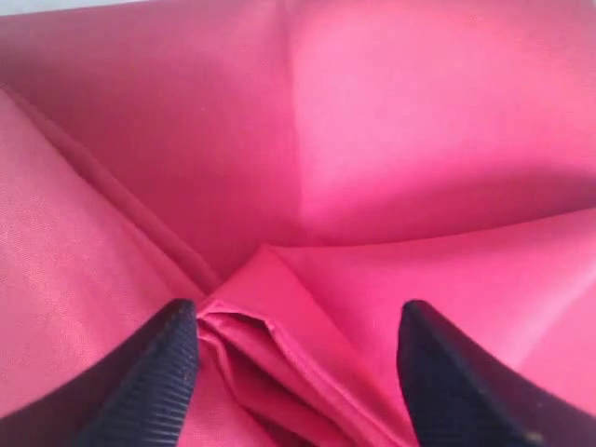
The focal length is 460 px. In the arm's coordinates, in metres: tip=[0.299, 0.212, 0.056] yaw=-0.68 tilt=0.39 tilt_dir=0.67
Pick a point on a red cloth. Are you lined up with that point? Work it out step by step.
Red cloth: at (404, 143)
Going straight down, the gripper lands at: (282, 292)
Error right in the image ~ 0.051 m
Error up in the image ~ 0.062 m
Image right, in the arm's axes = (cos(yaw), sin(yaw)) = (cos(-0.68), sin(-0.68)) = (0.778, -0.629)
Image up, in the arm's axes = (-sin(yaw), cos(yaw)) = (0.629, 0.778)
Move = error right * image right + error up * image up = 0.051 * (0.778, -0.629) + 0.062 * (0.629, 0.778) = (0.079, 0.016) m
Goal = tip + move = (0.299, 0.212) + (0.079, 0.016) = (0.378, 0.228) m
Distance to move = sqrt(0.079**2 + 0.016**2) = 0.081 m
Lined up (within 0.02 m)? 0.081 >= 0.02, so no
